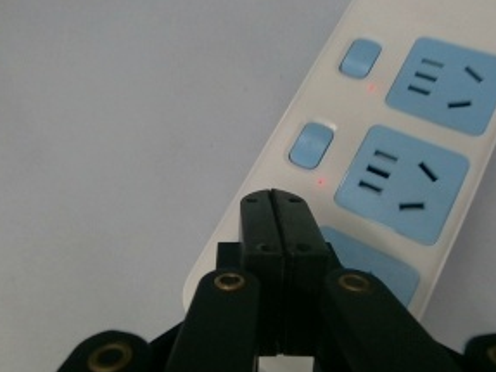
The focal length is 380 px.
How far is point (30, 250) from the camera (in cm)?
18.2
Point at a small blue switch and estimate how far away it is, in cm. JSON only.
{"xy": [311, 144], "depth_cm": 13.7}
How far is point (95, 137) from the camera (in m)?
0.197
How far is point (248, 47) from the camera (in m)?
0.195
